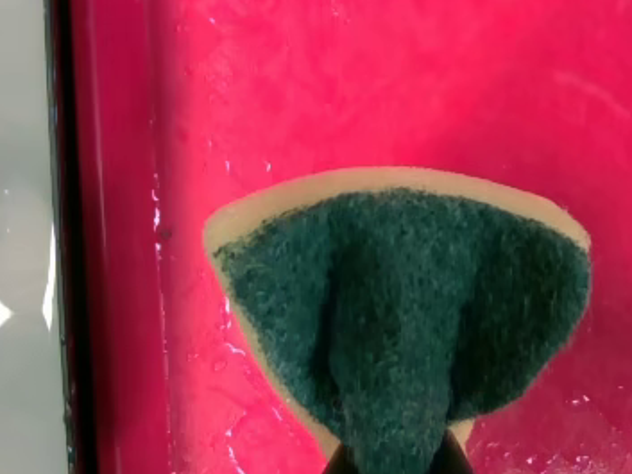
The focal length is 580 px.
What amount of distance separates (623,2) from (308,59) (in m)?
0.111

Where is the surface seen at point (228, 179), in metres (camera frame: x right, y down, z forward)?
(-0.023, -0.016, 0.165)

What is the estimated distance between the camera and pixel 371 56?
0.173 meters

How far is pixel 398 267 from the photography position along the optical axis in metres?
0.078

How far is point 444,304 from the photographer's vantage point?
0.079 meters

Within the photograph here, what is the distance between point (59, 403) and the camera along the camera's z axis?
0.515ft

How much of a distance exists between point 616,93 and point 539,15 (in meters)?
0.037

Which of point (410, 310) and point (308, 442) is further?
point (308, 442)

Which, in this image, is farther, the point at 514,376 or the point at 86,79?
the point at 86,79

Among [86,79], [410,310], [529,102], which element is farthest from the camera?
[529,102]

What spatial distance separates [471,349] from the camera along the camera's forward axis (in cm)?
8.2

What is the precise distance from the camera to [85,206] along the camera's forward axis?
15.8 centimetres

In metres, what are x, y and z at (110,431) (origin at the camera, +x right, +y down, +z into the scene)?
(-0.053, 0.051, 0.158)

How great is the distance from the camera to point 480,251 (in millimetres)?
80

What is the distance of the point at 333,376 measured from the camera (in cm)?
8.3

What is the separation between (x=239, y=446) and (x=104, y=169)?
82 mm

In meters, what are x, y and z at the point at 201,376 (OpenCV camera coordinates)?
(-0.031, 0.038, 0.163)

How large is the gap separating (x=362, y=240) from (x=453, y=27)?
12.3 centimetres

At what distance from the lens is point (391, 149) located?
0.566 feet

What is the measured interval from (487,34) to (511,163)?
4.1 cm

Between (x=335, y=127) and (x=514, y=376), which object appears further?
(x=335, y=127)

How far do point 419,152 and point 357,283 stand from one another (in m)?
0.103

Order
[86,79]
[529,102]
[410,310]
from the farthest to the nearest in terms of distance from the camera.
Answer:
1. [529,102]
2. [86,79]
3. [410,310]
